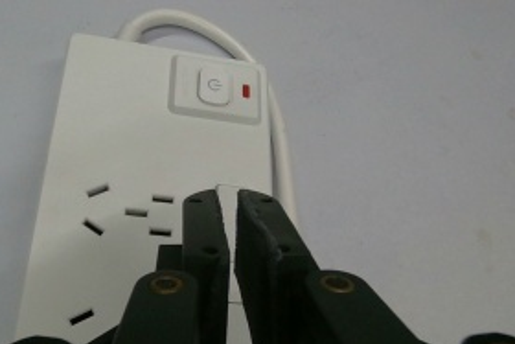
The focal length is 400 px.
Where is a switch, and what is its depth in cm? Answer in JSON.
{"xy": [212, 78], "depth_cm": 16.4}
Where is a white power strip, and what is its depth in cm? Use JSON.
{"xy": [160, 137], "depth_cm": 15.4}
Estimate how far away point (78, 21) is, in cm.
19.4
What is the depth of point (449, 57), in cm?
23.7
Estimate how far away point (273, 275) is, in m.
0.080
